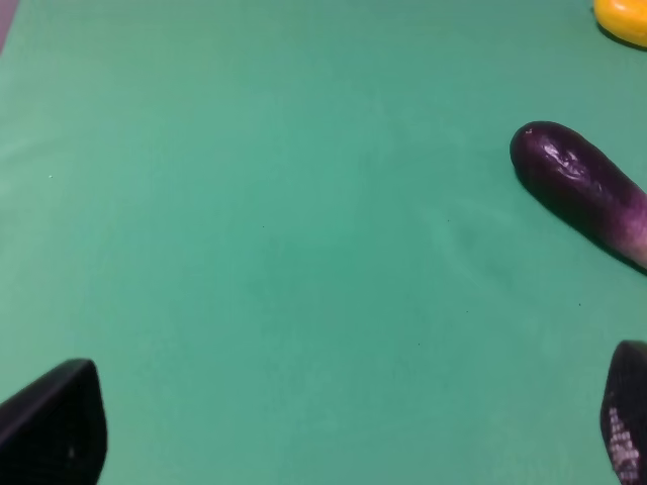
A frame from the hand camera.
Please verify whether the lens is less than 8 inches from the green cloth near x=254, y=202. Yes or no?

no

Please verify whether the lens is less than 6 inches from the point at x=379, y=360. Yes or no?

no

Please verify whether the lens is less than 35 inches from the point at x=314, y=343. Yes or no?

yes

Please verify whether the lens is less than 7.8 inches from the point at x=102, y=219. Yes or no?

no

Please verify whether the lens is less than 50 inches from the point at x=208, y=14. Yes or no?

yes

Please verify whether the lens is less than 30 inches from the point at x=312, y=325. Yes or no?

yes

